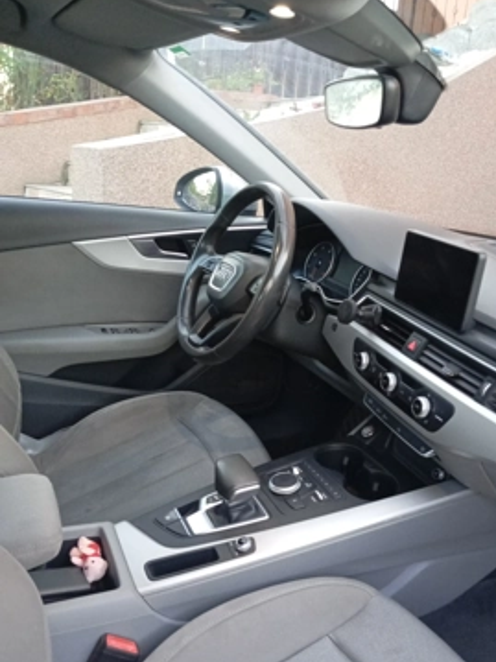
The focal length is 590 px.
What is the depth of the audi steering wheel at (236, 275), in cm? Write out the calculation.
Edges: (269, 182), (208, 363)
Physical span ~ 37.3 cm
Apparent span = sqrt((269 - 208)**2 + (363 - 182)**2) = 191 px
Distance = focal length * physical span / apparent span = 590 * 37.3 / 191 = 115.2 cm
